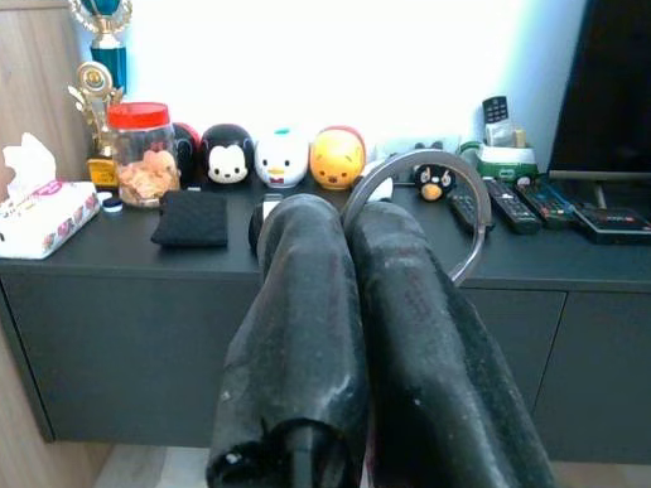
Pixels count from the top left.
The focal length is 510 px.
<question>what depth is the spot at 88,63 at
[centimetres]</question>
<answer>Its depth is about 85.3 centimetres.</answer>
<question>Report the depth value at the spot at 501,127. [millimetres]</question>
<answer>Estimated at 963 millimetres.</answer>
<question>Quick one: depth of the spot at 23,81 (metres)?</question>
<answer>Approximately 0.781 metres.</answer>
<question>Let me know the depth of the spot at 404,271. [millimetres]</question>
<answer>Roughly 69 millimetres.</answer>
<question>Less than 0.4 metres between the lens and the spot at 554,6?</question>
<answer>no</answer>
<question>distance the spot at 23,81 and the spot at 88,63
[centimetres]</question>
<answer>roughly 11.2 centimetres</answer>
